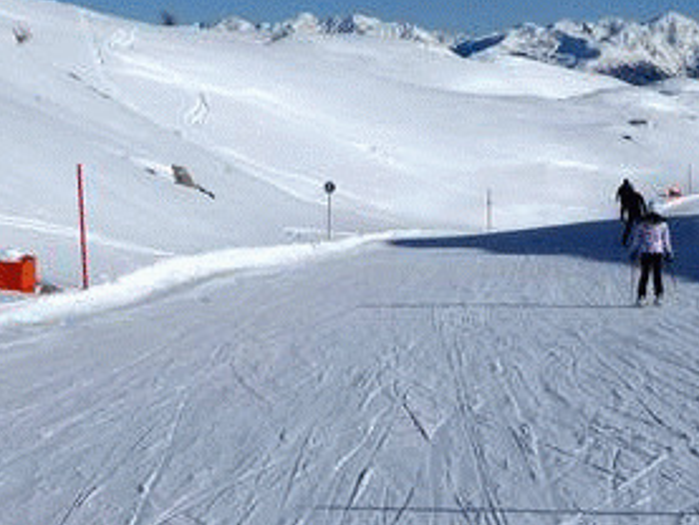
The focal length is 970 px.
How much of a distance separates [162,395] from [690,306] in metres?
8.52

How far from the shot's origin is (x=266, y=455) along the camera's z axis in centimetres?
757

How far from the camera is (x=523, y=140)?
6616 cm

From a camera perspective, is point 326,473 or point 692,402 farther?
point 692,402

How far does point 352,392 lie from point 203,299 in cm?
805

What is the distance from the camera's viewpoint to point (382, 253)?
2683 centimetres

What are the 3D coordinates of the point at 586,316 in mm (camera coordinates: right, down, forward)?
(3452, 789, 13959)

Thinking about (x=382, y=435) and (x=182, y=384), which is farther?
(x=182, y=384)

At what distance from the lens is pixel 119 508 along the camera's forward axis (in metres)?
6.57

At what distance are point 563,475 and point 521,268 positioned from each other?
564 inches

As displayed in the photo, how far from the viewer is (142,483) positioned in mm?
7051

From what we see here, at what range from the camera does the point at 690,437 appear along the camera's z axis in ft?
24.5

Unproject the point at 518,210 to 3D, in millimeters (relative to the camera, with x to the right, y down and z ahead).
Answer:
(8823, -2680, 49948)

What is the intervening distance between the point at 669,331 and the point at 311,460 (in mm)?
6662

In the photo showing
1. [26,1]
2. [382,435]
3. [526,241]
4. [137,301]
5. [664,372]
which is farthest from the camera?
[26,1]

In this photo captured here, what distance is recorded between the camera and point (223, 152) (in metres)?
46.6

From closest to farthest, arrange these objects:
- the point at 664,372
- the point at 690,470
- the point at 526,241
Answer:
1. the point at 690,470
2. the point at 664,372
3. the point at 526,241

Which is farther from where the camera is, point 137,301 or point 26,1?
point 26,1

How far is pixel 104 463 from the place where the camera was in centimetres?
756

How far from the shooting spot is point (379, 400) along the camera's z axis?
9.19 m

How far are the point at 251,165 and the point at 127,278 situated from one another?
2772cm

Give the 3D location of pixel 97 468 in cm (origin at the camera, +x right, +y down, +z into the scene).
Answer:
(-176, 144, 744)

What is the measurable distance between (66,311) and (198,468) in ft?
29.4
